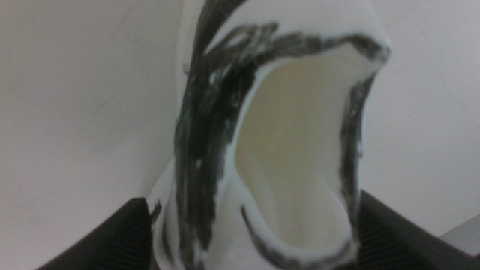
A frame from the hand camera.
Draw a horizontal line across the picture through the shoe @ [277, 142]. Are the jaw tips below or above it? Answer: The jaw tips appear below the shoe @ [277, 142] in the picture.
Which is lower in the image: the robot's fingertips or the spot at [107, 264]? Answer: The spot at [107, 264] is lower in the image.
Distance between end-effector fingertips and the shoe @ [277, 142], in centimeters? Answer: Close to 2.8 centimeters.
